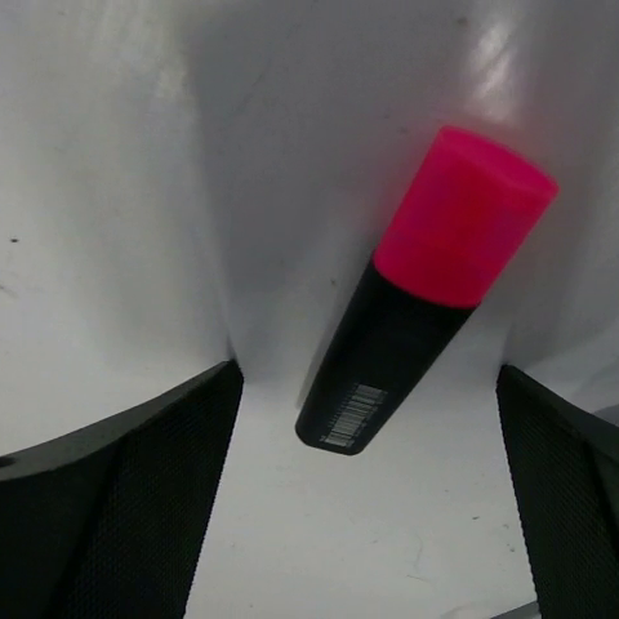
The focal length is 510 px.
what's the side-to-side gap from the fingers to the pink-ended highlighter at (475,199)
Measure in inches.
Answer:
Right by 0.9 inches
